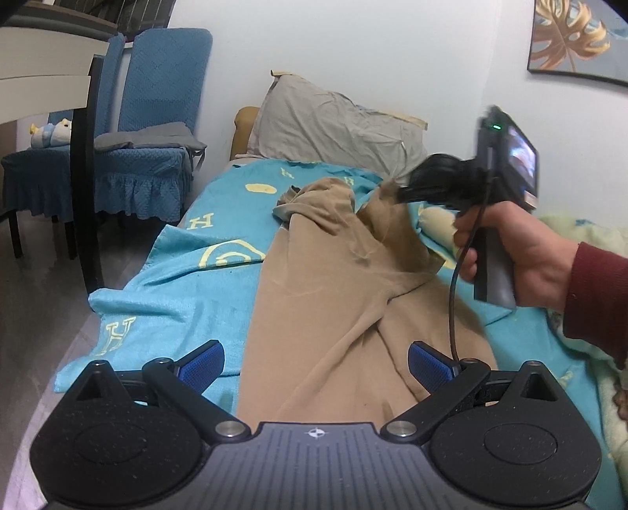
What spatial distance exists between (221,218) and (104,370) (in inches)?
16.26

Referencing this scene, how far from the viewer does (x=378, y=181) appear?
973 millimetres

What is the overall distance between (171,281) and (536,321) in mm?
605

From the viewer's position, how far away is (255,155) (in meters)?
1.008

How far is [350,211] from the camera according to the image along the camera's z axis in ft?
1.444

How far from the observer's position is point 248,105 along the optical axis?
44.76 inches

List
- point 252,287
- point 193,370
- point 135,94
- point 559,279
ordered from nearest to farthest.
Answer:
1. point 193,370
2. point 559,279
3. point 252,287
4. point 135,94

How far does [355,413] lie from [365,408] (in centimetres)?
1.0

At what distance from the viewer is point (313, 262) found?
343 millimetres

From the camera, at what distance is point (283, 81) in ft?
3.159

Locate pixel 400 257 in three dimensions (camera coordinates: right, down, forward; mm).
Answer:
(115, -23, 392)

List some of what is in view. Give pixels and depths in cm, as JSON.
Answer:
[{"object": "turquoise bedspread", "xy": [188, 266], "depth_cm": 30.9}, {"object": "tan garment", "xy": [333, 297], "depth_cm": 29.9}, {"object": "grey pillow", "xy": [333, 121], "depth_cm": 98.5}]

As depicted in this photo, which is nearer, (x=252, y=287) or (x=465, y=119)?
(x=252, y=287)

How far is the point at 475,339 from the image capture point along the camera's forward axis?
265 mm

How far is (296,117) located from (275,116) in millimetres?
80

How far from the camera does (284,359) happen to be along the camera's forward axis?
0.218m

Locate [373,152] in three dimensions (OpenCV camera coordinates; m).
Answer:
(0.217, -0.466, 1.036)
